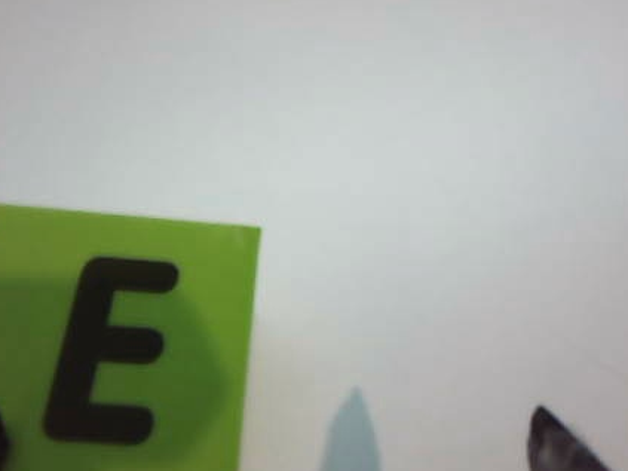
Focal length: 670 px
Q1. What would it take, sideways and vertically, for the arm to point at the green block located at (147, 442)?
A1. Left by 1.9 centimeters, then down by 1.2 centimeters

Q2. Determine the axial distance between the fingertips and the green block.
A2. 0.8 centimeters

